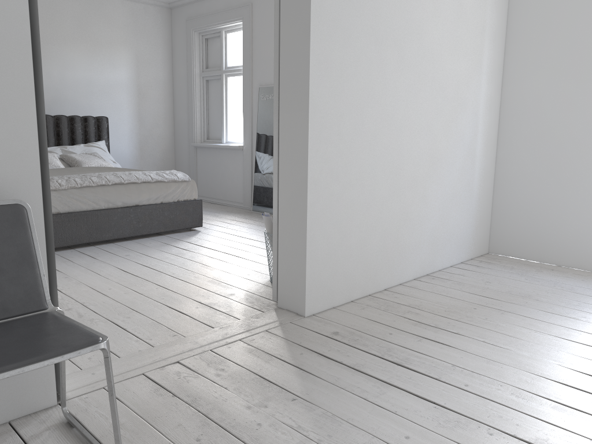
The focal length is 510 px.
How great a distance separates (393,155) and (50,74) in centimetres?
506

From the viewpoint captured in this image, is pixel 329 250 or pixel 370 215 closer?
pixel 329 250

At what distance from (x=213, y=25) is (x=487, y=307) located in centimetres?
533

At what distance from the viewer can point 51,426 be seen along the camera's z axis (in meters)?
1.78

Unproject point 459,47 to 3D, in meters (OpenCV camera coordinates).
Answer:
(1.17, -1.23, 3.66)

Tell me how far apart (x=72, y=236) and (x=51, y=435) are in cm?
287

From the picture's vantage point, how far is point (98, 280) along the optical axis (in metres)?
3.50

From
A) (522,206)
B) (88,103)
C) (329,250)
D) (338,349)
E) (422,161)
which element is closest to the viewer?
(338,349)

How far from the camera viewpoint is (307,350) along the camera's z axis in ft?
7.99

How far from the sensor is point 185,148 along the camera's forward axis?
24.9 feet

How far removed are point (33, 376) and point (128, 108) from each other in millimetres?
5917

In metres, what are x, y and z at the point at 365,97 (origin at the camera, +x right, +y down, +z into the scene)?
(0.40, -0.71, 2.98)

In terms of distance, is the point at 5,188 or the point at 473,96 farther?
the point at 473,96

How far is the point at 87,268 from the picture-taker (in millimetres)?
3792

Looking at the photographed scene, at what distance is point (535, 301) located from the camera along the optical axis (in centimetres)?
318

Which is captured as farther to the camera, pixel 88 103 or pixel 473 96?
pixel 88 103

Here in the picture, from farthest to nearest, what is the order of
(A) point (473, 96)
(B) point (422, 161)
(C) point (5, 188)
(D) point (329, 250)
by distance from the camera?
(A) point (473, 96) > (B) point (422, 161) > (D) point (329, 250) > (C) point (5, 188)

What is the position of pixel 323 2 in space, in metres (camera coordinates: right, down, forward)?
(0.14, -1.12, 2.63)

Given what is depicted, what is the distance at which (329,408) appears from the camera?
6.31ft

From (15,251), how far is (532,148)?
12.4 feet

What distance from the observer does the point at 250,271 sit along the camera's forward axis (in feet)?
12.4

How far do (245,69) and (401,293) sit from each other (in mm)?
4106

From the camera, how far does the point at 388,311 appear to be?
117 inches
